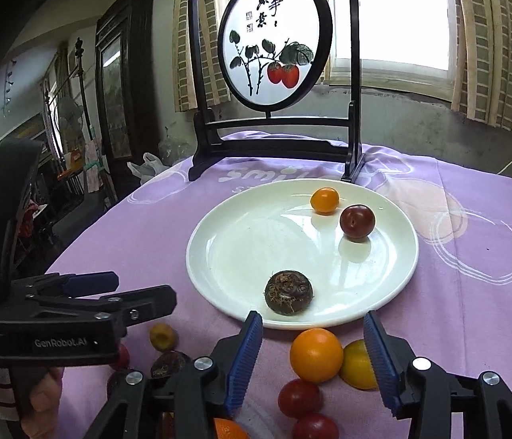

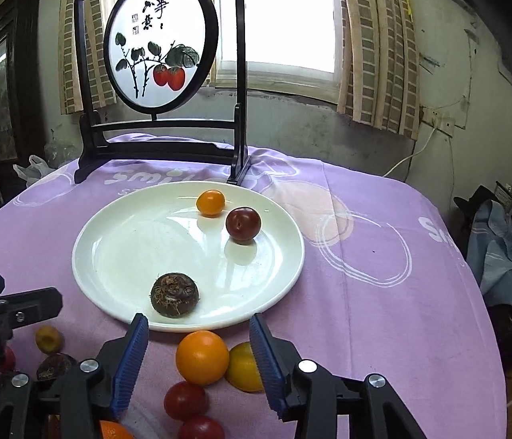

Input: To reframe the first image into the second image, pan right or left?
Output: right
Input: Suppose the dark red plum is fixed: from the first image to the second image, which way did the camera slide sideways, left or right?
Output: right
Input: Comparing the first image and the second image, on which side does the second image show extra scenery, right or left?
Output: right
